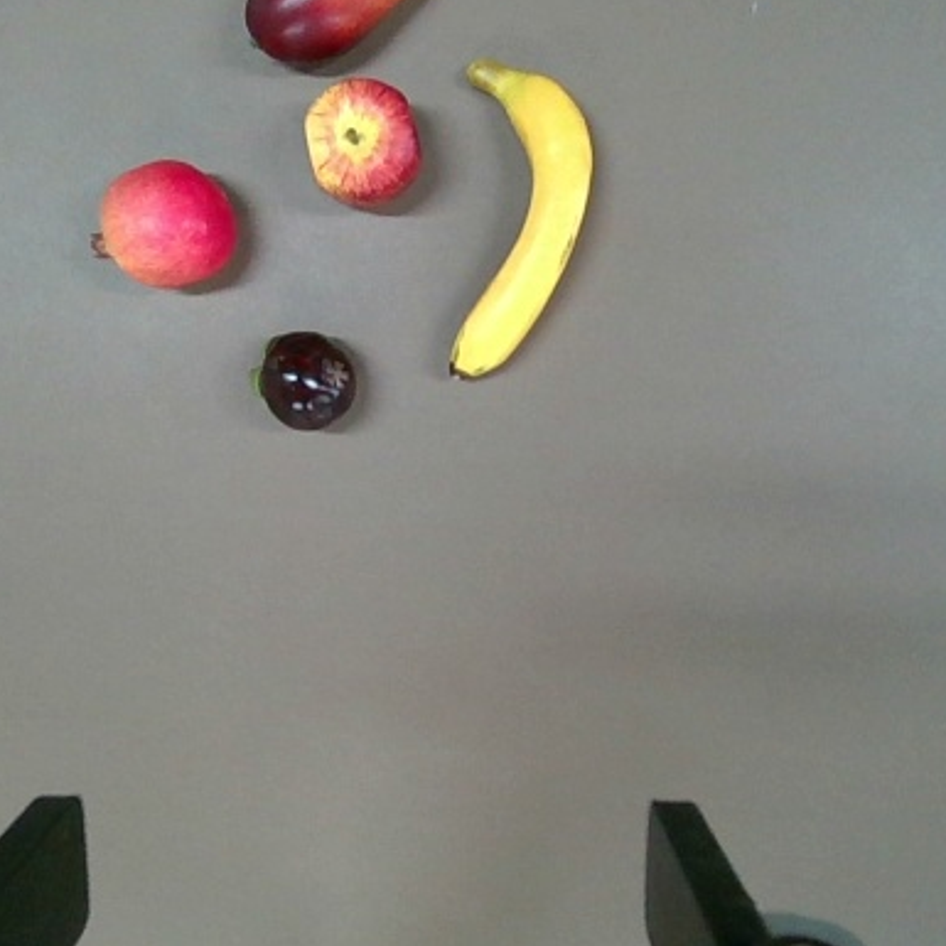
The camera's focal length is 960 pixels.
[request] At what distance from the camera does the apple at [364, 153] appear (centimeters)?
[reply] 54.1 centimeters.
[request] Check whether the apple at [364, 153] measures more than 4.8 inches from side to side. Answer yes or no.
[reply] No.
